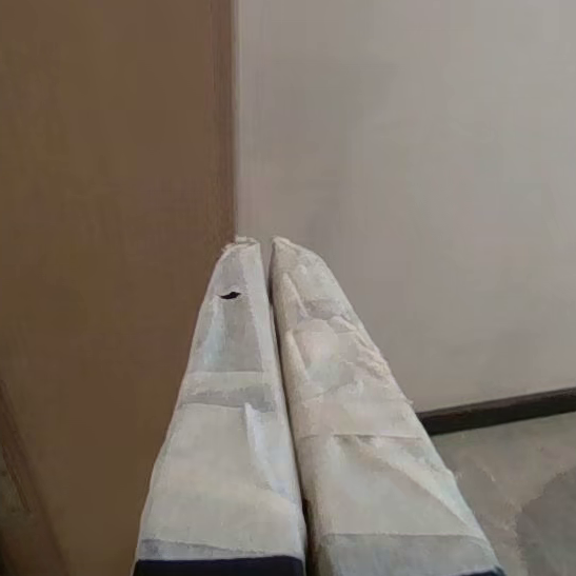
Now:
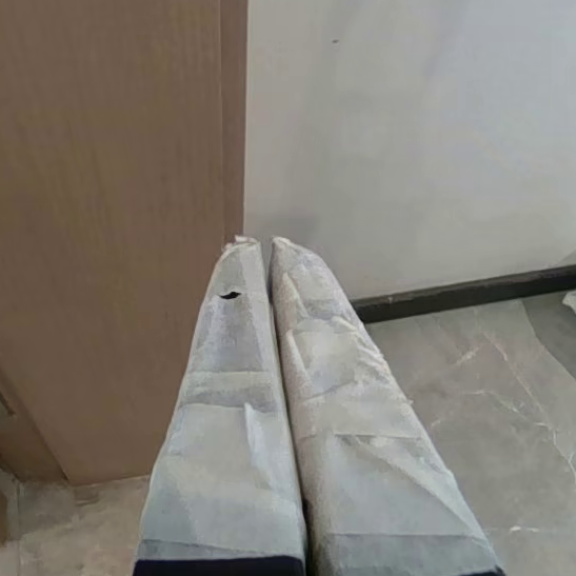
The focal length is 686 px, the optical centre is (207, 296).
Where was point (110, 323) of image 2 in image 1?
[126, 409]
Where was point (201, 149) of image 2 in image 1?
[205, 245]
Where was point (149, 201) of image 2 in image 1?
[163, 290]
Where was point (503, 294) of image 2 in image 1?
[486, 421]
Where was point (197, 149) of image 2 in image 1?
[202, 245]
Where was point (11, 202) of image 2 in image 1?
[54, 287]
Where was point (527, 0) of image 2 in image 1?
[462, 153]
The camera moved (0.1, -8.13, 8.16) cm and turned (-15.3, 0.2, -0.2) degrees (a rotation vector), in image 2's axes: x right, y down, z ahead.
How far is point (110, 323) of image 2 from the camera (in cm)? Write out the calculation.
Match in image 1: (126, 409)
Lens distortion: small
Without the rotation = (126, 409) rotated by (15.3, -0.2, 0.2) degrees = (124, 224)
Disparity in y = 224 - 323 = -99 px
Pixels from centre = 224 - 296 = -72 px
Depth = (focal length · move down - pixels from centre · move ahead) / disparity = (686 · (-8.13) - (-72) · 8.16) / (-99) = (-5577.18 - (-587.52)) / (-99) = -4989.66 / (-99) = 50.4 cm
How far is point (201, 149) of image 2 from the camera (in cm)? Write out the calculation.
Match in image 1: (205, 245)
Lens distortion: small
Without the rotation = (205, 245) rotated by (15.3, -0.2, 0.2) degrees = (203, 52)
Disparity in y = 52 - 149 = -97 px
Pixels from centre = 52 - 296 = -244 px
Depth = (focal length · move down - pixels from centre · move ahead) / disparity = (686 · (-8.13) - (-244) · 8.16) / (-97) = (-5577.18 - (-1991.04)) / (-97) = -3586.14 / (-97) = 37.0 cm
